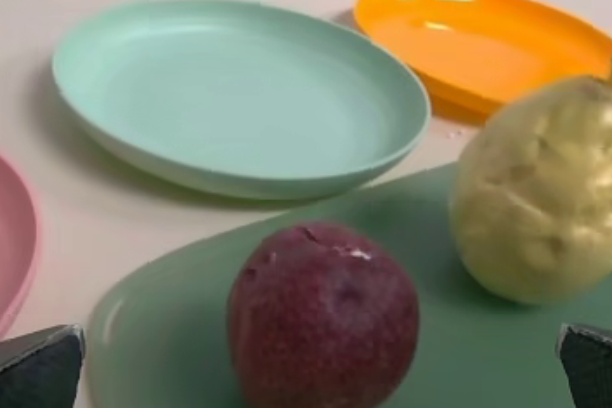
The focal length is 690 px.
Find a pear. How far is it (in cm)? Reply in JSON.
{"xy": [550, 190], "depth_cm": 23.0}
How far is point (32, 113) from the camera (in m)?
0.337
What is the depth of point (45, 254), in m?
0.261
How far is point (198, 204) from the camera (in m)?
0.301
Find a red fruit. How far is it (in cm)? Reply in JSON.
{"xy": [323, 304], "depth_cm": 17.9}
